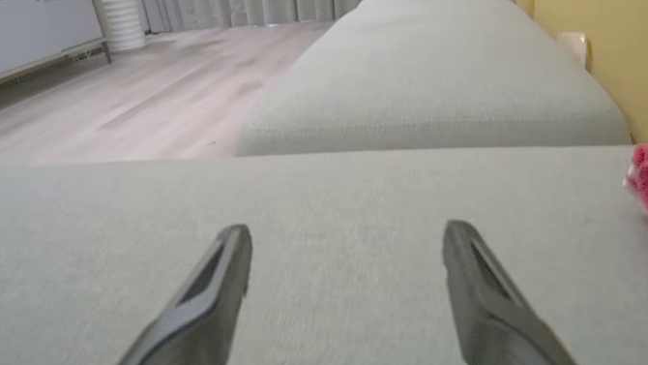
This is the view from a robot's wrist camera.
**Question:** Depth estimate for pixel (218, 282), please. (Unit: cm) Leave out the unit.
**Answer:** 8.7

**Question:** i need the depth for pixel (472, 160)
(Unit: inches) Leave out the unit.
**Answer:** 16.5

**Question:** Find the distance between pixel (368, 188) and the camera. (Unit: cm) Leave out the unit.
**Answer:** 37.4

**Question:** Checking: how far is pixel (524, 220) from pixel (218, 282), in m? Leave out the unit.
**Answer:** 0.269

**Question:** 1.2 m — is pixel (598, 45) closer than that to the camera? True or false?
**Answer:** True.

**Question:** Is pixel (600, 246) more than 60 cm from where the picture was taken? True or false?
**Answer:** False.

